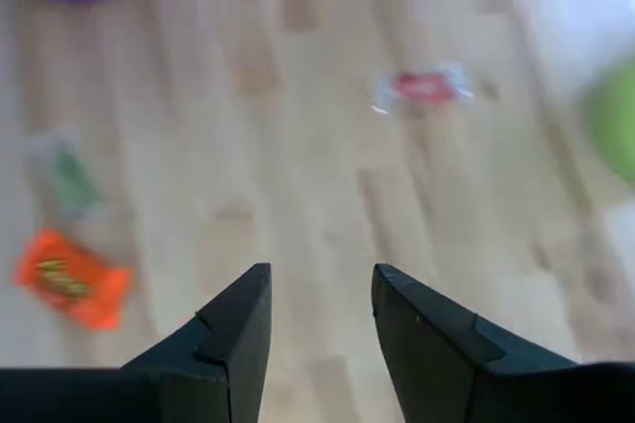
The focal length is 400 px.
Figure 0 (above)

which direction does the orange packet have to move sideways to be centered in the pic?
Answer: Right.
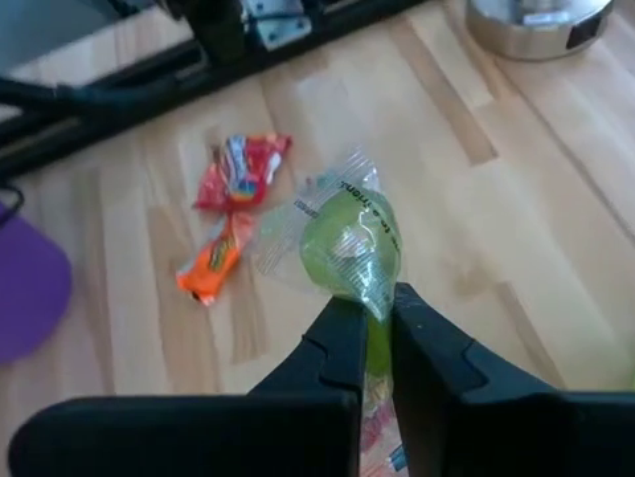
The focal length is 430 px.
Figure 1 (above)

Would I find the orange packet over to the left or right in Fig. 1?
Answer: Left.
